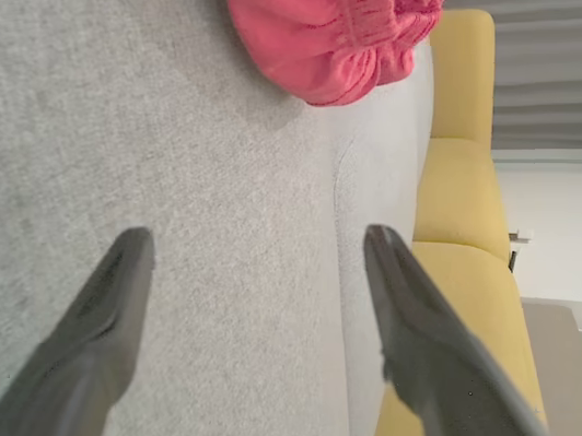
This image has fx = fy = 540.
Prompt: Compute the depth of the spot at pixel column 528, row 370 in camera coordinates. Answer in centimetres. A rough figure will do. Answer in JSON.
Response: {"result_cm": 126}

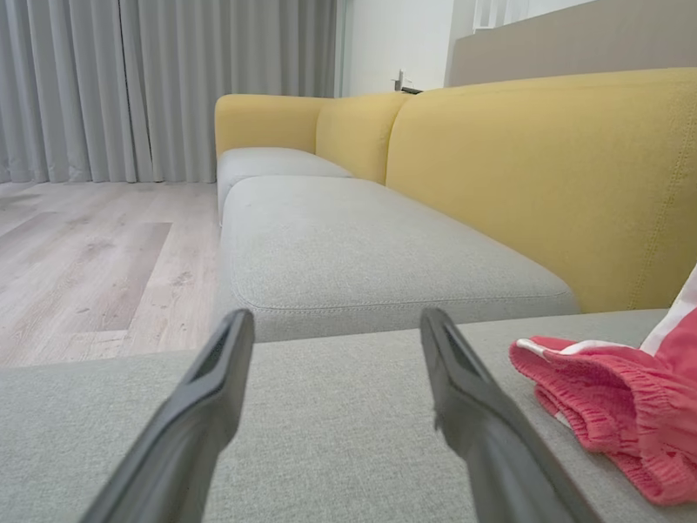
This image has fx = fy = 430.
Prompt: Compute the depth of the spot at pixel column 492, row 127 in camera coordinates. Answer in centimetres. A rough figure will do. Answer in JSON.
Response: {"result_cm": 101}

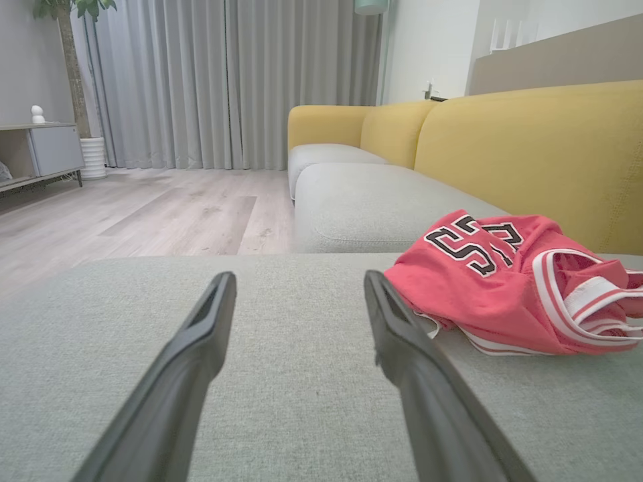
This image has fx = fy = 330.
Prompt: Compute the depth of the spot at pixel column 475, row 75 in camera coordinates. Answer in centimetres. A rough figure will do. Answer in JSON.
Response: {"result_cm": 175}

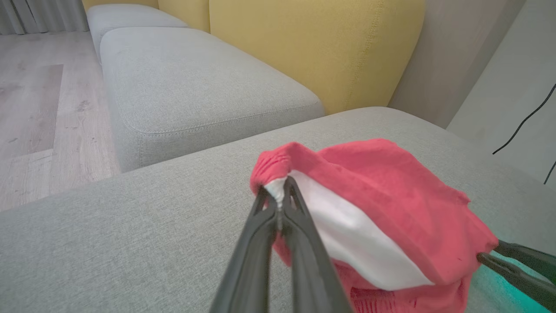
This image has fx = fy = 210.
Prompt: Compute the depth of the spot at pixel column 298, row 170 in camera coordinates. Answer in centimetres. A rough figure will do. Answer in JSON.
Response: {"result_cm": 11}

